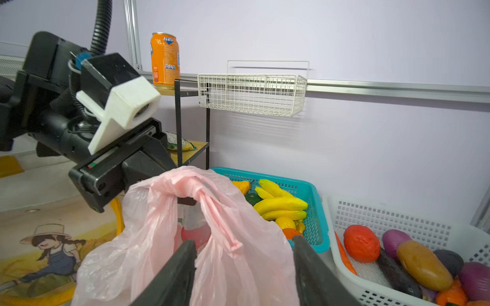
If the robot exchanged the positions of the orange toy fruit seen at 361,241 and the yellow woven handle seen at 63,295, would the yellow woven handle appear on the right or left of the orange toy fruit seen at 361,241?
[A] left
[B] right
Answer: B
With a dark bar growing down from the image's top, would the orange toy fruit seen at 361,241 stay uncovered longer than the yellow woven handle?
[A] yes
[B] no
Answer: B
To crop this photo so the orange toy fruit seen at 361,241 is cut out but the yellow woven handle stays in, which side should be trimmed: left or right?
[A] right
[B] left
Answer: A
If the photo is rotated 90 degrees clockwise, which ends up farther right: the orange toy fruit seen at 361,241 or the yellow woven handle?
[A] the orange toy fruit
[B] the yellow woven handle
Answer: A
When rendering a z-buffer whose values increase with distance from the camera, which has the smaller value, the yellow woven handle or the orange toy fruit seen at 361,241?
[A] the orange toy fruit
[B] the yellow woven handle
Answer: B
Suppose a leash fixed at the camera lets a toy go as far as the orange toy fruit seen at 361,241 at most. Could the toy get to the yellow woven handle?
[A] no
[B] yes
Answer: B
